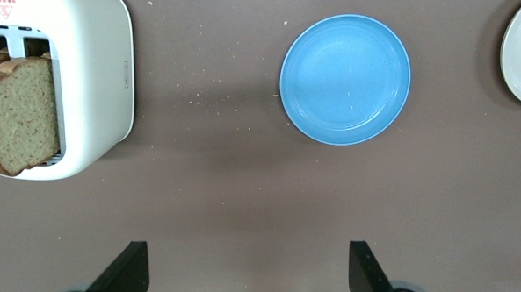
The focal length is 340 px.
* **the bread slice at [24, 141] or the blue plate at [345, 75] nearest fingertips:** the bread slice
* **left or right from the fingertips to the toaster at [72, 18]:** left
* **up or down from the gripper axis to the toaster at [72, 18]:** up
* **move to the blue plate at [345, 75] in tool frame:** 12.3cm to the right; 9.7cm up; 37.1cm forward
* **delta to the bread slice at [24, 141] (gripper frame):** 23.6cm to the left; 2.5cm up; 17.3cm forward
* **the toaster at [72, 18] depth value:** 34.3cm
